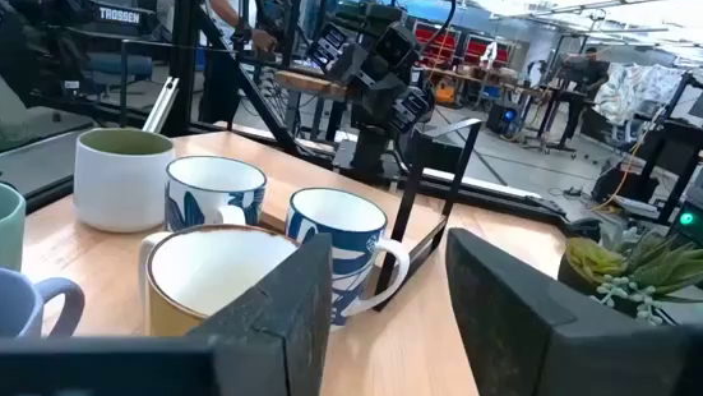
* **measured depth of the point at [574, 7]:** 15.4 ft.
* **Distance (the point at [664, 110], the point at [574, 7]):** 6.2 ft.
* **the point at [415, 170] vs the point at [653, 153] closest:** The point at [415, 170].
